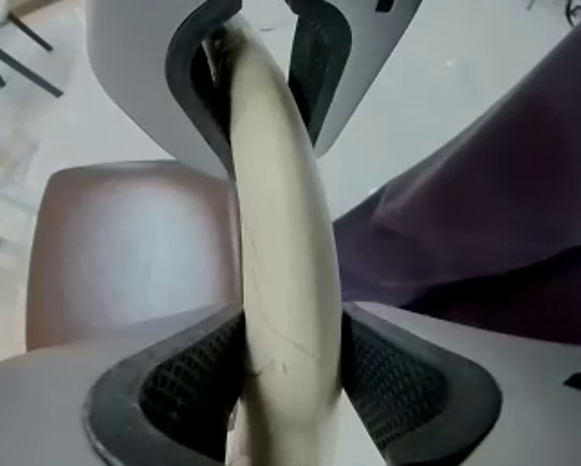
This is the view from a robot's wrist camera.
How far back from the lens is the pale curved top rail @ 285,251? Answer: 0.083 metres.
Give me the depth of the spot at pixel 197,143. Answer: 0.099 metres.
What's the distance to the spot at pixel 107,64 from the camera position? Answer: 0.059 metres.
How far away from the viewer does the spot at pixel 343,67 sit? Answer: 0.084 metres.
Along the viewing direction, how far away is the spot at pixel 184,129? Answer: 0.091 metres.
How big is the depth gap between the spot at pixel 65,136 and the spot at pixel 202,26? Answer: 0.771 metres.
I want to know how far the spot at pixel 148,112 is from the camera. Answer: 0.079 metres.
